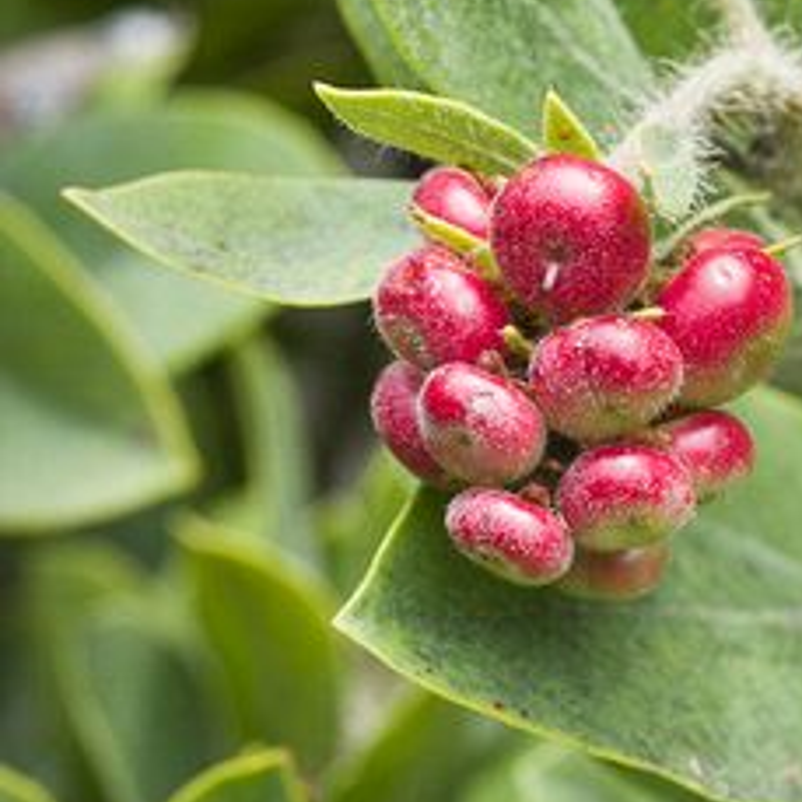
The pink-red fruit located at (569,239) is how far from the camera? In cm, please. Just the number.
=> 21.8
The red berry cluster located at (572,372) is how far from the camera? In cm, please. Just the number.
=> 21.9
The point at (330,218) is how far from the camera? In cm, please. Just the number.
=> 24.1
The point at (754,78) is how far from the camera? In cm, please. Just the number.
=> 23.4
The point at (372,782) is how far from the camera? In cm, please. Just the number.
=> 31.5
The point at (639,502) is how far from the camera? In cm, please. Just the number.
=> 22.2
